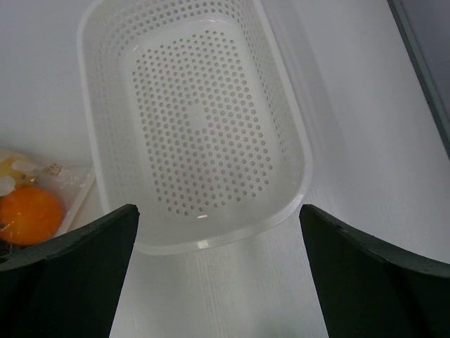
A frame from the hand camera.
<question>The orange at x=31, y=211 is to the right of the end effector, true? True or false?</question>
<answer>false</answer>
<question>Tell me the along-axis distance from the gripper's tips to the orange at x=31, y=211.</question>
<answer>10.5 centimetres</answer>
